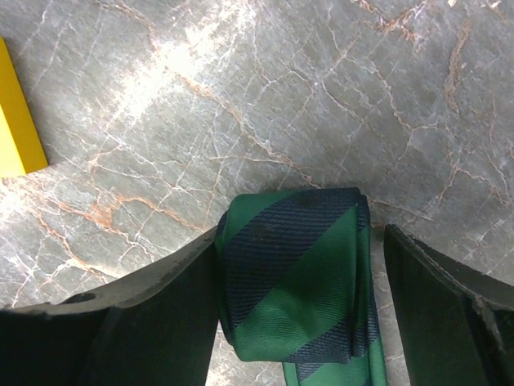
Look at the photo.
Input: If you trim the photo inward from its right edge, which gets cut off first, the yellow block at column 5, row 153 or the dark green-and-navy plaid fabric necktie at column 296, row 296?
Output: the dark green-and-navy plaid fabric necktie
Input: From the camera's angle, does the dark green-and-navy plaid fabric necktie at column 296, row 296 head right if it's pushed away from the yellow block at column 5, row 153?
Output: yes
